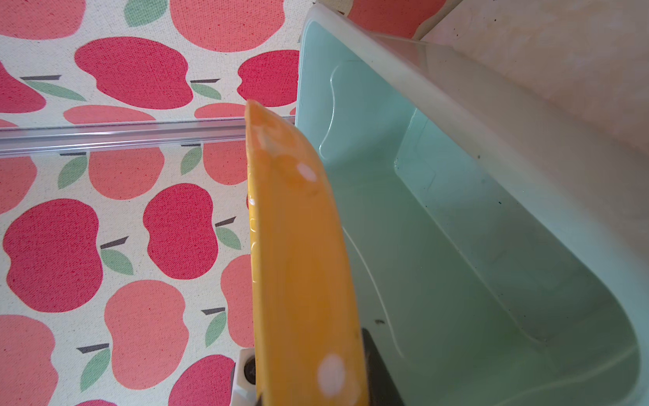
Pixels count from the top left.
nearest pick (the surface at (571,18), the surface at (186,74)): the surface at (571,18)
dist the surface at (153,57) to the surface at (186,74): 52 mm
camera-to-surface at (153,57) distance: 354 mm
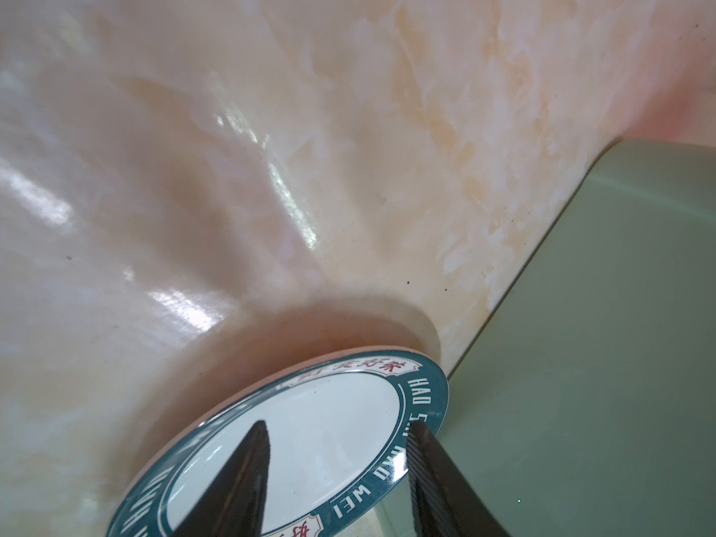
nearest pick (the surface at (373,42), the surface at (430,282)): the surface at (373,42)
dist the surface at (430,282) to the surface at (508,242): 50 mm
camera-to-surface at (508,242) distance: 166 mm
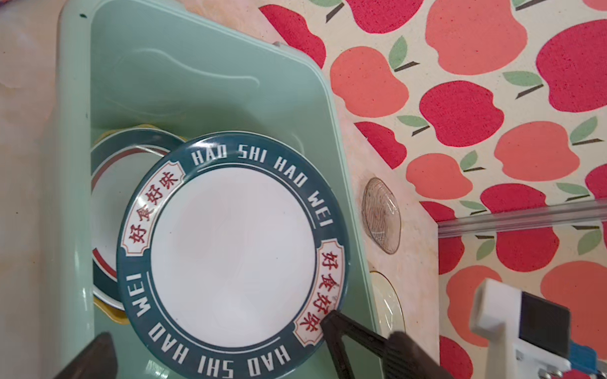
nearest pick (the surface at (441,139), the surface at (137,260)): the surface at (137,260)
dist the surface at (343,163) to the surface at (580,280): 775 mm
camera-to-surface at (330,114) distance: 358 mm
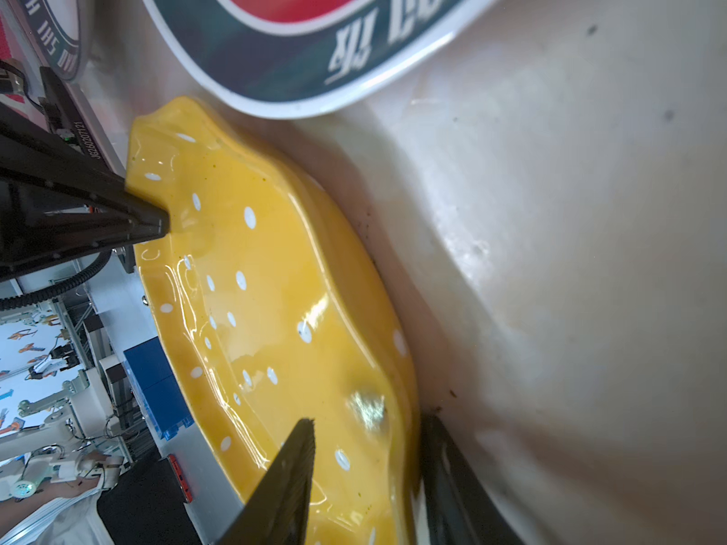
dist the surface at (658,506) to the surface at (622,512): 7 mm
camera-to-surface at (464,396) distance: 85 mm
